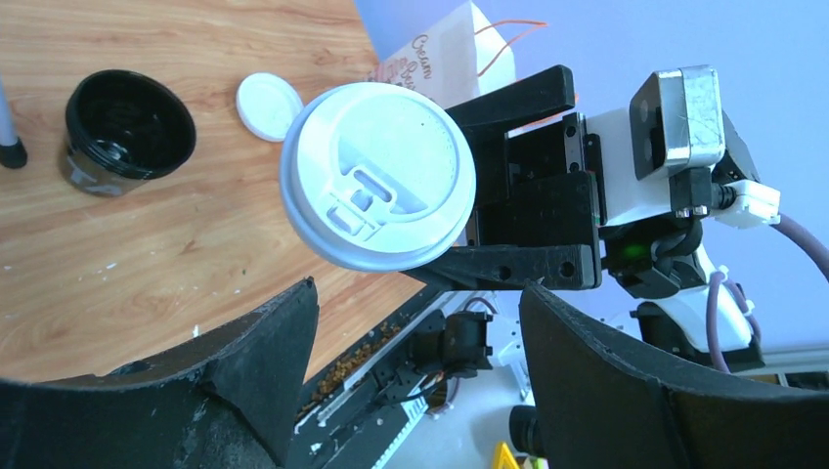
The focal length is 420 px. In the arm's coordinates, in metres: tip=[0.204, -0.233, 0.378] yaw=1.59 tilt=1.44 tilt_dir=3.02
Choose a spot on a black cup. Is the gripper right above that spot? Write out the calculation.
Black cup: at (130, 126)
Where the gripper would land: (100, 386)
Error right in the image ~ -0.062 m, ignoring height (the point only appears right of the landing spot because of the viewpoint)
Error up in the image ~ 0.219 m
Image right, in the arm's axes = (cos(yaw), sin(yaw)) = (cos(1.59), sin(1.59)) = (-0.019, 1.000)
Image up, in the arm's axes = (-sin(yaw), cos(yaw)) = (-1.000, -0.019)
Move = error right * image right + error up * image up = -0.062 * (-0.019, 1.000) + 0.219 * (-1.000, -0.019) = (-0.218, -0.066) m
Target = tip + move = (0.204, -0.233) + (-0.218, -0.066) = (-0.014, -0.299) m
Length of the move = sqrt((-0.218)**2 + (-0.066)**2) = 0.228 m
Lined up (within 0.02 m)? 0.228 >= 0.02, so no
